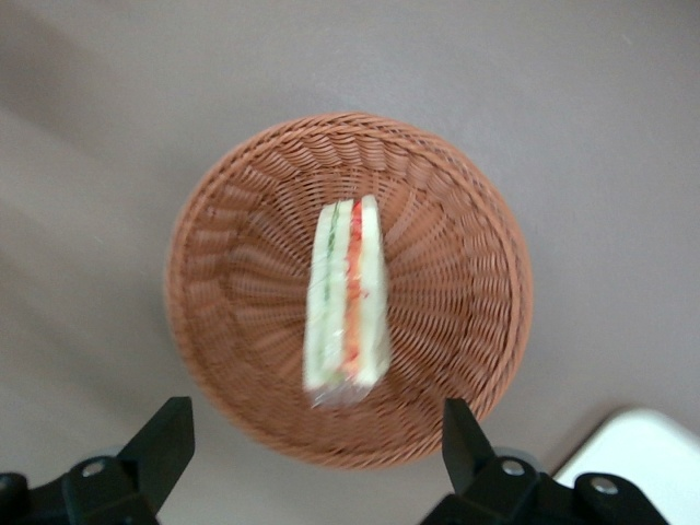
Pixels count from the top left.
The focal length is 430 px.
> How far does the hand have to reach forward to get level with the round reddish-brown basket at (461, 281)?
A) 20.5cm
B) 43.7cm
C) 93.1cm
A) 20.5cm
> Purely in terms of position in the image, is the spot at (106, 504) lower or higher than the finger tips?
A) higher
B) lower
B) lower
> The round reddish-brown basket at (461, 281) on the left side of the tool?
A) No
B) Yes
A) No
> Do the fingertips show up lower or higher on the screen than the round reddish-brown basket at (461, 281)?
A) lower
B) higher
A) lower
